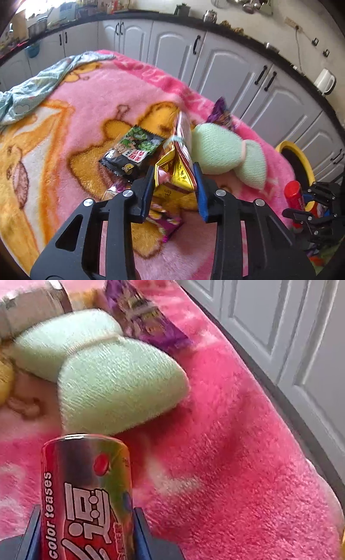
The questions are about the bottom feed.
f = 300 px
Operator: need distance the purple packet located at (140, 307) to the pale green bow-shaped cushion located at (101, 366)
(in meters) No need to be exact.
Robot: 0.08
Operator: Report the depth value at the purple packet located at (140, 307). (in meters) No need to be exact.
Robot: 0.23
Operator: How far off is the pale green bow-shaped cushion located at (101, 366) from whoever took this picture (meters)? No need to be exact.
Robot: 0.17
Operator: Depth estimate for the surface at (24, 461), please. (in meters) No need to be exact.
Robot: 0.16
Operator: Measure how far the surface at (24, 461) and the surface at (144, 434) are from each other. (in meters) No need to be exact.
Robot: 0.07
